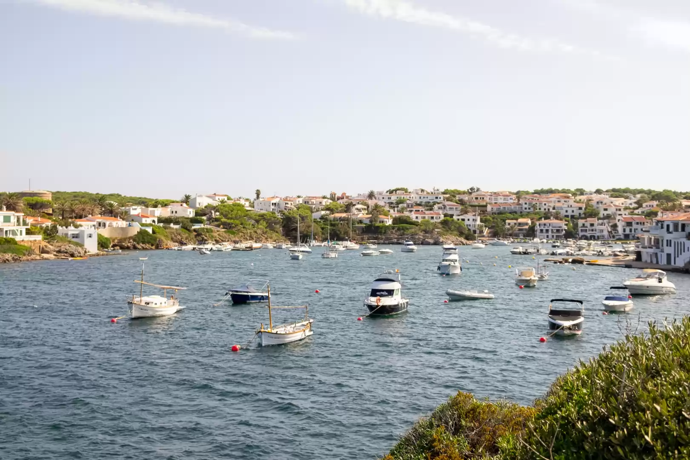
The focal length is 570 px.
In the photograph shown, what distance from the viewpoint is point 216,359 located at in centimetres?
3419

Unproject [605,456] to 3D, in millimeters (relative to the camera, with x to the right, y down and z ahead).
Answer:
(4201, 3661, 9250)

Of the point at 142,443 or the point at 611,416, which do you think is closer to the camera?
the point at 611,416

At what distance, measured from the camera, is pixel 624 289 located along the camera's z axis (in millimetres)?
61000

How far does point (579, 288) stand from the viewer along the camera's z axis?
2707 inches

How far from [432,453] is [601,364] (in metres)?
5.54

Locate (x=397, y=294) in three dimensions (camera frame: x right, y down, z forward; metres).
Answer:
(4.70, 5.75, 51.03)

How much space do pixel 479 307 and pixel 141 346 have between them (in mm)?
31353

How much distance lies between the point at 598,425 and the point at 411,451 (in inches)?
298

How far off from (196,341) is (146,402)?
1295 cm

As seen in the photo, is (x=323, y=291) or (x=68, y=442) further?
(x=323, y=291)

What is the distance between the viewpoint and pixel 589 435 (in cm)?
957

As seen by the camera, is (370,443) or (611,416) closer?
(611,416)

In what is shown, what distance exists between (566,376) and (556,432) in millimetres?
5871

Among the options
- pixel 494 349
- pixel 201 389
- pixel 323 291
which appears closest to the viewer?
pixel 201 389

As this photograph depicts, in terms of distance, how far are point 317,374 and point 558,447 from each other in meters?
22.0

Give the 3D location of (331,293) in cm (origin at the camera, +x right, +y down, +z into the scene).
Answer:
(-147, 706, 6394)

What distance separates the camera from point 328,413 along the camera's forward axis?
25.2 m

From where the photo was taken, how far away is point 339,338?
40.3m

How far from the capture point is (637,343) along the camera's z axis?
11641 mm

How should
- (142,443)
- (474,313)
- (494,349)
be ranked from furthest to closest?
(474,313), (494,349), (142,443)

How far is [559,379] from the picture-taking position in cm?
1728

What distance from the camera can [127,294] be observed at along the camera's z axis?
198ft
